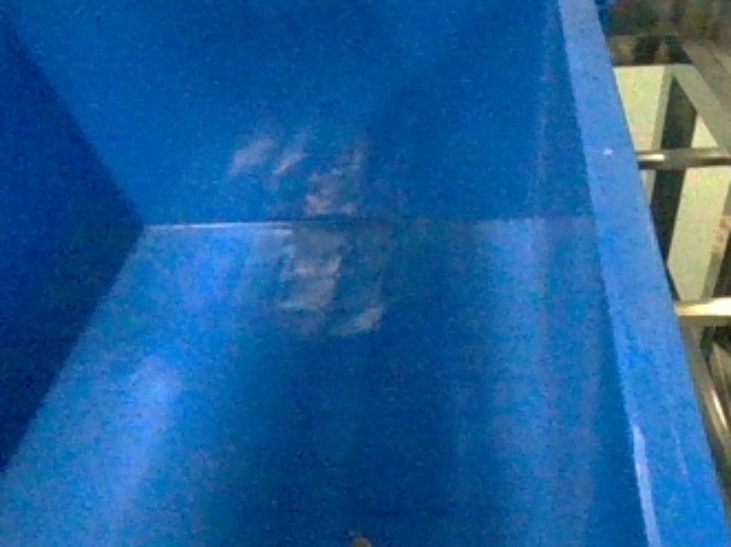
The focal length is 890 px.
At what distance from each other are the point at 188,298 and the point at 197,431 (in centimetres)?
11.8

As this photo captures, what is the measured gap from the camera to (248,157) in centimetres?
59.4

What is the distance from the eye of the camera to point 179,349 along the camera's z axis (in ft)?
1.689

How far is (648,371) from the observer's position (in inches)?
8.16

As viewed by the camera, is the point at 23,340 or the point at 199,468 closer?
the point at 199,468

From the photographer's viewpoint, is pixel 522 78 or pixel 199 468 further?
pixel 522 78

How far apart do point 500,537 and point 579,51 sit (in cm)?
21.2

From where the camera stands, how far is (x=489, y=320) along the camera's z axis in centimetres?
50.8

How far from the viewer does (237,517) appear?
40.7 cm

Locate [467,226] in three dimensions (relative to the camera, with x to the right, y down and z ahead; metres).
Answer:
(0.067, -0.030, 0.587)

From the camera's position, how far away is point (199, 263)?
58.5cm

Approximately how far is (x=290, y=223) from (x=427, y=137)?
4.35 inches

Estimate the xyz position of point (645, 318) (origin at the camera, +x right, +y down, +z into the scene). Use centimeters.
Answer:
(7.2, 1.2, 22.4)

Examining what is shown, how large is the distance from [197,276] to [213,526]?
0.206 meters

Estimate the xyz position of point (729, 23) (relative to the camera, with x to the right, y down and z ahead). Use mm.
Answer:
(363, -249, 888)

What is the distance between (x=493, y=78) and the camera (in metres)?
0.546

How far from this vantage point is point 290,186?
60.1cm

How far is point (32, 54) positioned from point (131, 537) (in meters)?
0.319

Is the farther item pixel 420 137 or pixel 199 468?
pixel 420 137

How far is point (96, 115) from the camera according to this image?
592 millimetres

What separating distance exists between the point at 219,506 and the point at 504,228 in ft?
0.879

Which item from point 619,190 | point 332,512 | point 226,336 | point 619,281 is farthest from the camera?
point 226,336

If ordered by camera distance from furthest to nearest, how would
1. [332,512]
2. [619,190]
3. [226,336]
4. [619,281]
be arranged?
[226,336] → [332,512] → [619,190] → [619,281]
